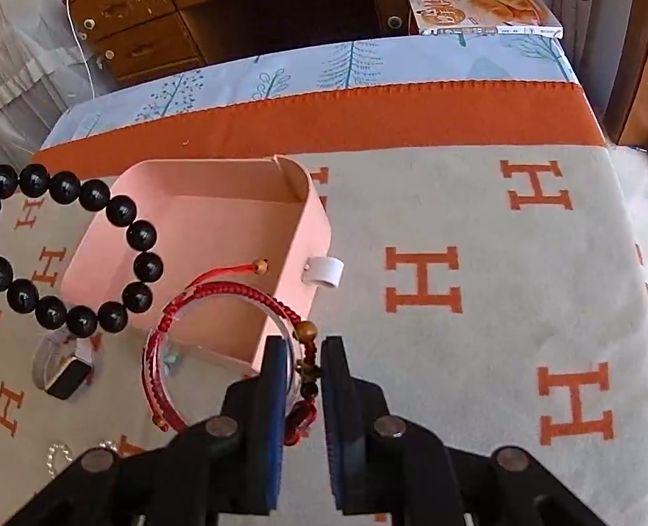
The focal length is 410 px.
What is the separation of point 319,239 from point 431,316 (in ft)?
0.271

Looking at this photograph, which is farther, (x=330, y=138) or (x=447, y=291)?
(x=330, y=138)

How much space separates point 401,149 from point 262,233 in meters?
0.122

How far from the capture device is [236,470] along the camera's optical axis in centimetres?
7.3

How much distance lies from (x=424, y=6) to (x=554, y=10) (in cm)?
37.7

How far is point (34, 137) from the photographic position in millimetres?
1195

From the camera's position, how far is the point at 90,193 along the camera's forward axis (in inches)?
6.13

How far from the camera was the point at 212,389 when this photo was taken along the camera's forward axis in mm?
240

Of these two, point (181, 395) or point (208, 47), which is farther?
point (208, 47)

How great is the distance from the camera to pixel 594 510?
0.150 meters

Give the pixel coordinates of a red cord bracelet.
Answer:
(209, 310)

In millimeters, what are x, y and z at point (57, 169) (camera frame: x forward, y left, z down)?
(417, 334, -114)

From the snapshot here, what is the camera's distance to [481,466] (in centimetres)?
7.2

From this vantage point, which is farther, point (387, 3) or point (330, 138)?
point (387, 3)

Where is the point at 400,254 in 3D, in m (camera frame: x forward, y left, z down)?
(0.254, -0.049, -0.005)

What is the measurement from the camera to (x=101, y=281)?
290 mm

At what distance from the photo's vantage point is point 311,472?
203 mm

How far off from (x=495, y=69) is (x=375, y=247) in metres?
0.215
